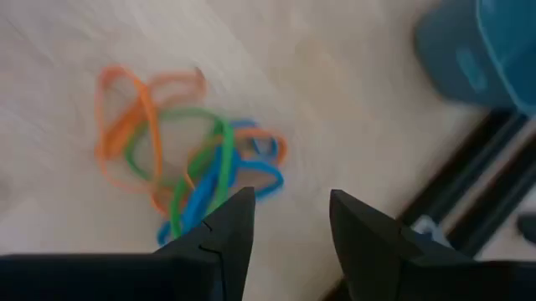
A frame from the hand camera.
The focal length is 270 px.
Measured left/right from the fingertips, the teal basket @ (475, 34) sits 11.6 centimetres right.
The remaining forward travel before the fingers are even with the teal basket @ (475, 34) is 8.5 centimetres.
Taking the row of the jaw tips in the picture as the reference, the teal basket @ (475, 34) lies above it.
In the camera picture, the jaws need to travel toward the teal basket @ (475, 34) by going up.
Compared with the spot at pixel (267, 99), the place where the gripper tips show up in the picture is lower.
